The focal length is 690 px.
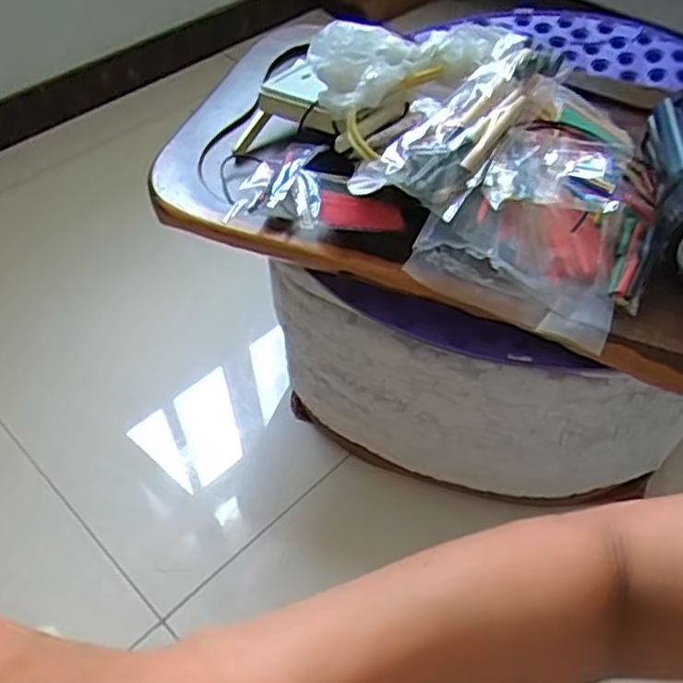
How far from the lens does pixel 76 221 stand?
162.5 centimetres

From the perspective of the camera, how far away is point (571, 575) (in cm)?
27.9

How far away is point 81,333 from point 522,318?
1562mm

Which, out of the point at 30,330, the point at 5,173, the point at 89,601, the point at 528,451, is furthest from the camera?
the point at 30,330

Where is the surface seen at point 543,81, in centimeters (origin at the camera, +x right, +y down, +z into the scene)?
(18.9, -24.4, 64.9)

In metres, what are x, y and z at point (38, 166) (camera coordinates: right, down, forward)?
(-0.642, -0.371, 1.463)

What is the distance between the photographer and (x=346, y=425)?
782 millimetres

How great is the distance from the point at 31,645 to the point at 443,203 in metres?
0.437

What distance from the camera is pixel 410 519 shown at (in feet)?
2.867

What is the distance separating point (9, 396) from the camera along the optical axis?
6.080 ft

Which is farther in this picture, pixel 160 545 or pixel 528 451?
pixel 160 545

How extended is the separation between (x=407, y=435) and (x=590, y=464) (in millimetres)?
186

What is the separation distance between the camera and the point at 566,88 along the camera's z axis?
0.683 metres

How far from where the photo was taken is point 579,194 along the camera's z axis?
54.4cm

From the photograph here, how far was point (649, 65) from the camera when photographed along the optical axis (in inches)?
33.53

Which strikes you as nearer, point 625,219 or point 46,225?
point 625,219

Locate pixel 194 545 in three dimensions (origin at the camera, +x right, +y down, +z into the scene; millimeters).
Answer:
(-408, 567, 1915)

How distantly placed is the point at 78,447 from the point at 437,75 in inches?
62.48

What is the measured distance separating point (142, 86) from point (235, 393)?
44.00 inches

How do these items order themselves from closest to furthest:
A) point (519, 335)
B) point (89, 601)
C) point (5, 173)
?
point (519, 335)
point (89, 601)
point (5, 173)

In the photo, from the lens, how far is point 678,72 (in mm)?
835

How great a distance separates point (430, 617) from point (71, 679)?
0.407ft

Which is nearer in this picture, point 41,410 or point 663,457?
point 663,457
